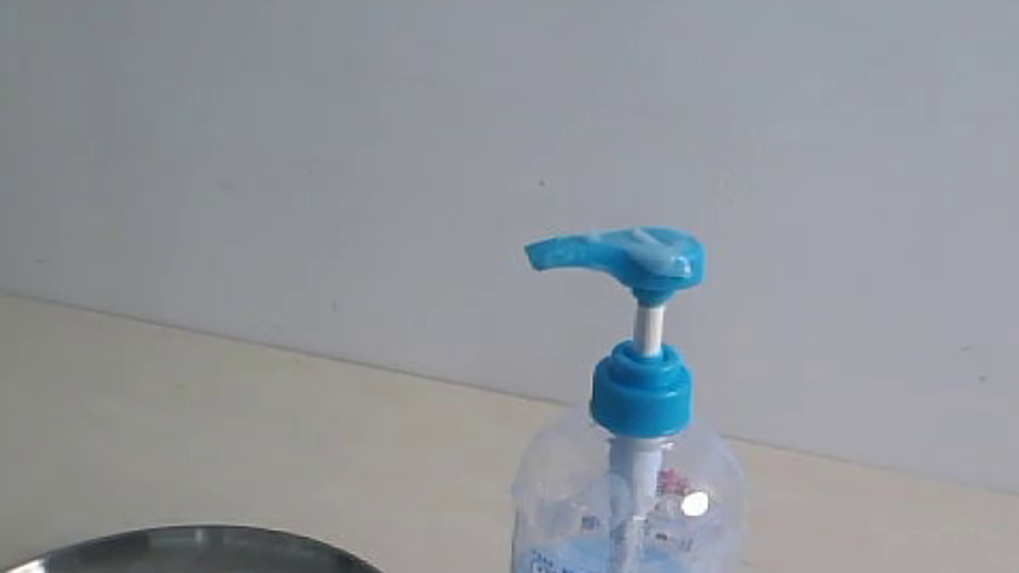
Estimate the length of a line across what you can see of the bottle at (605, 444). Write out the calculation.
Physical size ≈ 7.5 cm
Edge pixels: (533, 440), (731, 452)
Size in the image = √((731 - 533)² + (452 - 440)²) = 198 px
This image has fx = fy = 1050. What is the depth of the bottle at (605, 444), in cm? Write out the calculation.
Distance = focal length × physical size / size in the image = 1050 × 7.5 / 198 = 39.8 cm
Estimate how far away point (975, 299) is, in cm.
65.5
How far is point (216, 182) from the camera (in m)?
0.758
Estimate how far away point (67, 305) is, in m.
0.845
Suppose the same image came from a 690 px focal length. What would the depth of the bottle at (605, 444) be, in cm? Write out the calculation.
Distance = focal length × physical size / size in the image = 690 × 7.5 / 198 = 26.1 cm
